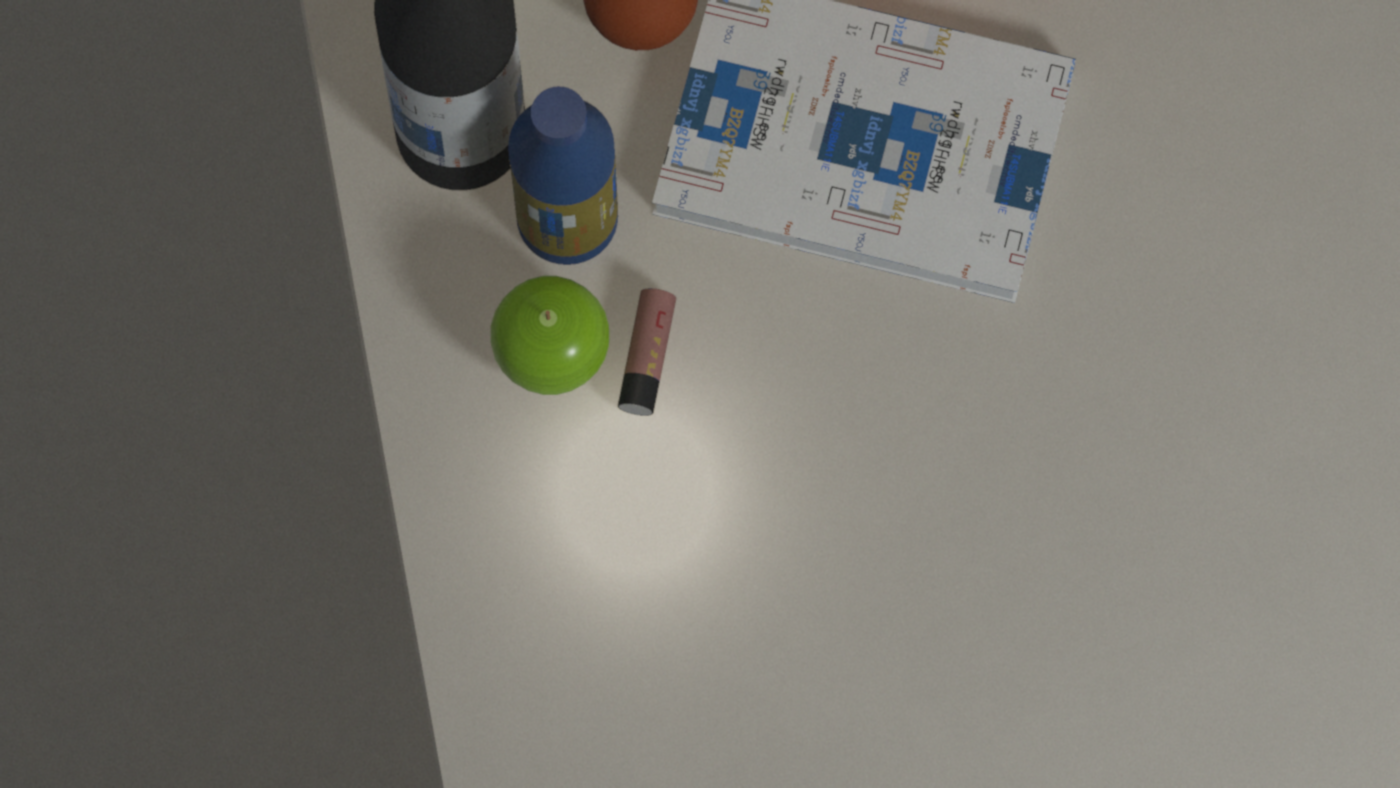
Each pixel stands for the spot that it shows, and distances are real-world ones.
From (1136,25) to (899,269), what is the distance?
8.11 inches

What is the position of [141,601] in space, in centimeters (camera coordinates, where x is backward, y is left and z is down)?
(-354.3, 41.1, 15.3)

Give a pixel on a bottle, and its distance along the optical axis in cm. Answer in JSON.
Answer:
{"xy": [564, 177], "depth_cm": 262.7}

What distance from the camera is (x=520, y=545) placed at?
2.700 meters

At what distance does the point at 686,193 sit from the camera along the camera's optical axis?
2.740 metres

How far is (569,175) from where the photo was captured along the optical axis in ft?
8.616

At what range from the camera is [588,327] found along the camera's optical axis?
2.680 meters

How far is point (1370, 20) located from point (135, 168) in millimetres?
1180

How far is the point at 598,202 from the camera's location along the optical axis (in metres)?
2.671

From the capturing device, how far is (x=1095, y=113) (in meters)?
2.777

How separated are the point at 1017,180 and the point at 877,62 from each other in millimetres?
107

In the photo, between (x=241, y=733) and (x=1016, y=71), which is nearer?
(x=1016, y=71)

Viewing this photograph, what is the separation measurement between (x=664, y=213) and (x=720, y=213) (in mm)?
37

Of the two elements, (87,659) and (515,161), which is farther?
(87,659)

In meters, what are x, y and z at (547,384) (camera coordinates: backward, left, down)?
(-2.686, 0.085, -0.005)

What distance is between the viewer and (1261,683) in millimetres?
2676

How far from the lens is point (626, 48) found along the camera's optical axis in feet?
9.065
